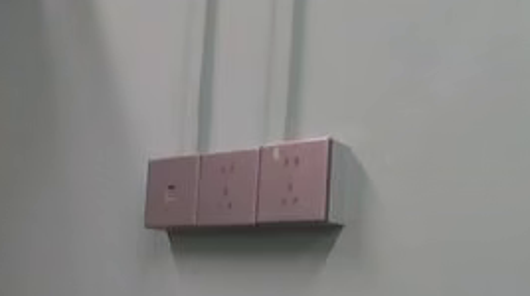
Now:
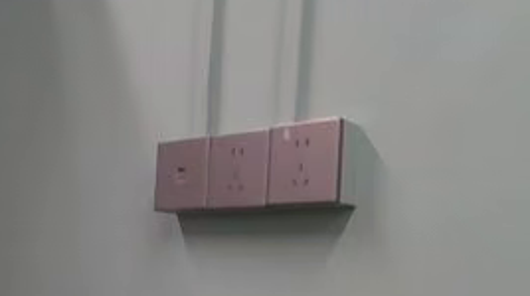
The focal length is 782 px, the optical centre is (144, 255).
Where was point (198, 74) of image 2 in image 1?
[189, 92]
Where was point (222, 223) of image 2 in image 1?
[212, 241]
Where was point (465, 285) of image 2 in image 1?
out of view
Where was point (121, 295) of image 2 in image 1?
out of view
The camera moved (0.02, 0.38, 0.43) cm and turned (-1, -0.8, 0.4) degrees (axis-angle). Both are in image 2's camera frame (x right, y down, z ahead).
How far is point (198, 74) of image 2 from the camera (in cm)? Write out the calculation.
Match in image 1: (189, 92)
Lens distortion: small
Corrected for the turn = (189, 92) rotated by (1, 0.8, -0.4) degrees = (199, 77)
Parallax in y = 77 − 74 = 3 px, too small to triangulate
Estimated depth ≈ 96.7 cm
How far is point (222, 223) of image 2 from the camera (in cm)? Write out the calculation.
Match in image 1: (212, 241)
Lens distortion: small
Corrected for the turn = (212, 241) rotated by (1, 0.8, -0.4) degrees = (223, 227)
Parallax in y = 227 − 223 = 4 px, too small to triangulate
Estimated depth ≈ 92.2 cm
